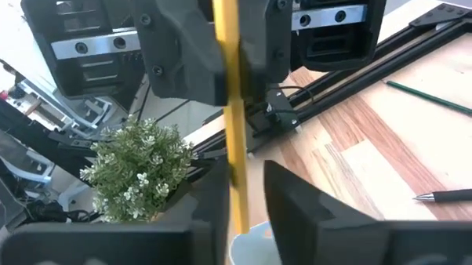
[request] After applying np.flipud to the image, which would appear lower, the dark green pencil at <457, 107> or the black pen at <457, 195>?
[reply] The dark green pencil
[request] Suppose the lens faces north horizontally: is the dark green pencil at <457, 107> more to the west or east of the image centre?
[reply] East
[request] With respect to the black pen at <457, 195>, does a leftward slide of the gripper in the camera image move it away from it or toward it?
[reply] Away from it
